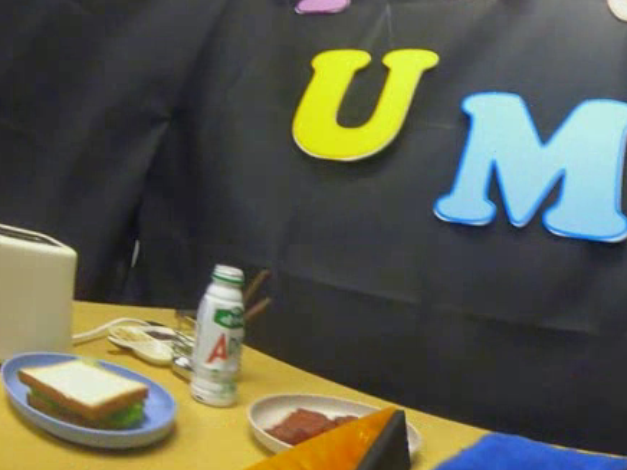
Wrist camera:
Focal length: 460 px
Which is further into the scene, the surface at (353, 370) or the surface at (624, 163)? The surface at (353, 370) is further away.
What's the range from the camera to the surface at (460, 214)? About 0.809 m.
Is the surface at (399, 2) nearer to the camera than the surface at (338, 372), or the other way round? The surface at (338, 372) is closer.
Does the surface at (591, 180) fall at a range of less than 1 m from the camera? Yes
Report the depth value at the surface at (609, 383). It's about 0.609 m away.
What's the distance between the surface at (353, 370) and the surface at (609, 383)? 0.473 m or so.
